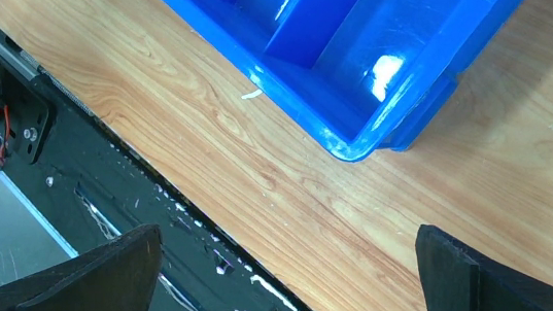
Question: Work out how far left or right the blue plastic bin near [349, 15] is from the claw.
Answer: Right by 0.035 meters.

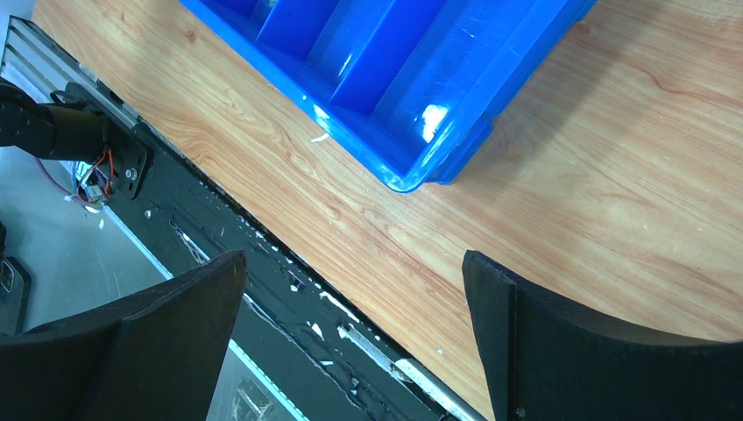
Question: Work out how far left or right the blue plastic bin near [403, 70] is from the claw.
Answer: Right by 0.033 meters.

